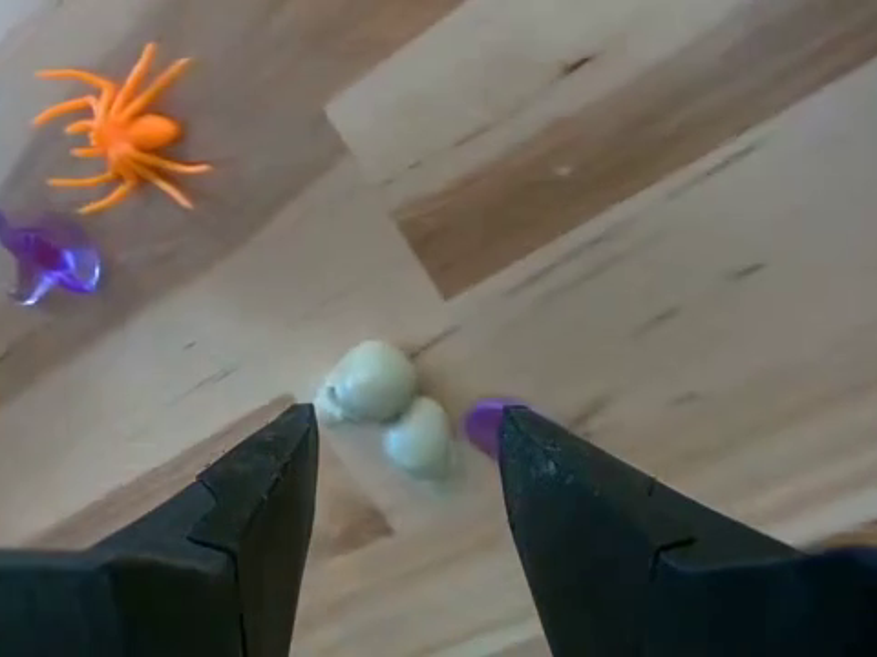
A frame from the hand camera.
Query: how far r the fingers from the orange spider at pixel (125, 134)
(in inches)
Result: It measures 3.1 inches.
Query: Figure out whether the purple trinket at pixel (46, 261) lies left or right of the hand.
Result: Left.
Query: How much more forward travel do the fingers need to be level with the purple trinket at pixel (46, 261)? (in inches)
Result: Estimated 1.0 inches.
